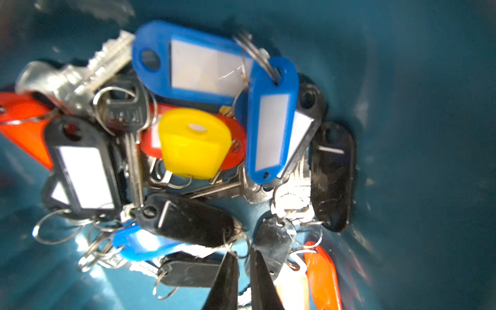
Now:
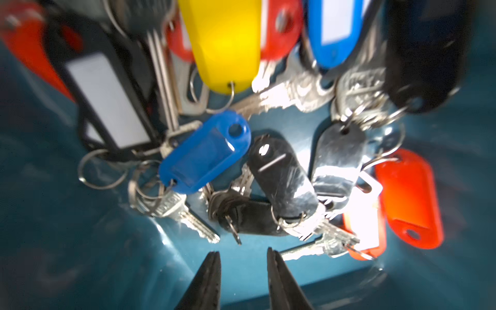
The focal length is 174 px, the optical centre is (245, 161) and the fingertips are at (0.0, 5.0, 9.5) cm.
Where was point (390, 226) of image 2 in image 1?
[313, 300]
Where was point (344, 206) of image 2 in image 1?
[274, 280]
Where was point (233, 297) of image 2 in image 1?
out of view
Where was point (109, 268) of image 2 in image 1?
out of view
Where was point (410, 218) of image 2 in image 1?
[324, 299]
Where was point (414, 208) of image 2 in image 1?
[326, 292]
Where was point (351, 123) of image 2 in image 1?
[285, 219]
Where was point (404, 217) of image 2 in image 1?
[321, 297]
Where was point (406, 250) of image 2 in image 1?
out of view
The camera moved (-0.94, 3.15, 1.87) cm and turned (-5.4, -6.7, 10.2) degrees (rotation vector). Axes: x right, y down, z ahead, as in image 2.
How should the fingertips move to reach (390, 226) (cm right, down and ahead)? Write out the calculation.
In image 1: (313, 300)
Lens distortion: small, but non-square pixels can throw off triangulation
Depth by eye ≈ 9.5 cm
Right of the camera ≈ 7.9 cm
Down from the camera ≈ 3.3 cm
Offset = (right, down, depth) - fingertips = (7.9, 3.3, 9.5) - (0.0, 5.0, 9.5) = (7.9, -1.7, 0.0) cm
If I closed now, would that point be between the fingertips? no
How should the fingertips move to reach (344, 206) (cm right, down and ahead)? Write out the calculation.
In image 1: (274, 280)
Lens distortion: small, but non-square pixels can throw off triangulation
Depth by eye ≈ 9.5 cm
Right of the camera ≈ 5.4 cm
Down from the camera ≈ 2.3 cm
Offset = (right, down, depth) - fingertips = (5.4, 2.3, 9.5) - (0.0, 5.0, 9.5) = (5.4, -2.7, 0.0) cm
If I closed now, would that point be between the fingertips? no
